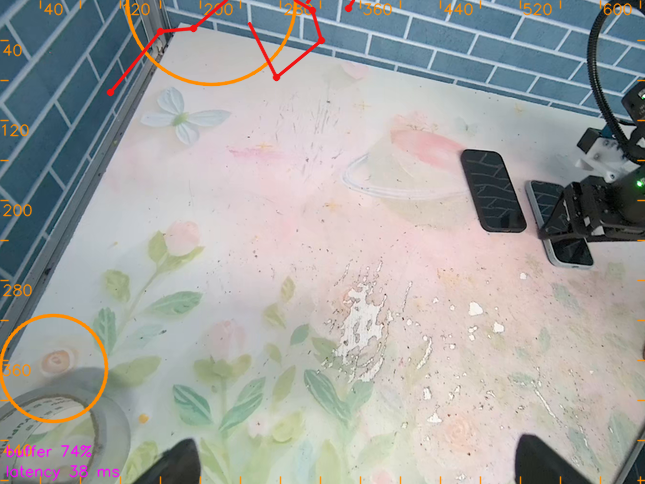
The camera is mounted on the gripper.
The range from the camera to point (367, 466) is twelve inches.
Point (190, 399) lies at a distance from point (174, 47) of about twenty-one inches.
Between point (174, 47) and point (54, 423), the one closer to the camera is point (54, 423).
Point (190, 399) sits thirteen inches from the camera.
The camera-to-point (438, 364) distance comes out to fourteen inches.
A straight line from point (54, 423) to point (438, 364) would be fifteen inches long.
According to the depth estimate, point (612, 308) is sixteen inches from the camera.
